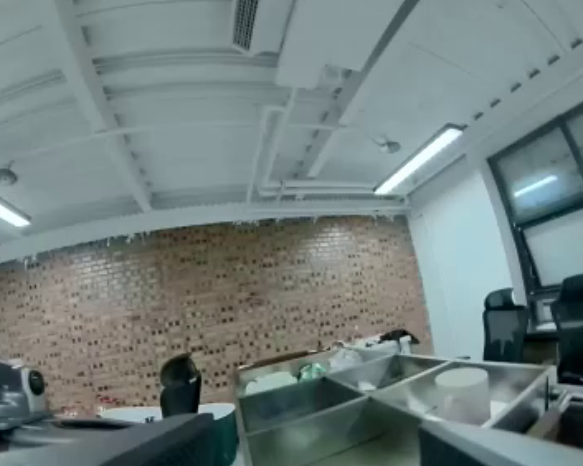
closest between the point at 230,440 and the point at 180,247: point at 230,440
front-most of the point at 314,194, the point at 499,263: point at 499,263
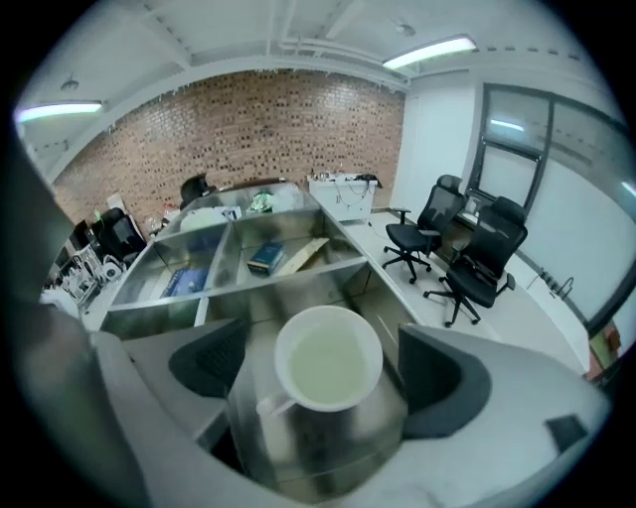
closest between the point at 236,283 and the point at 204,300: point at 204,300
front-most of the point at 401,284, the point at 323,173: point at 401,284
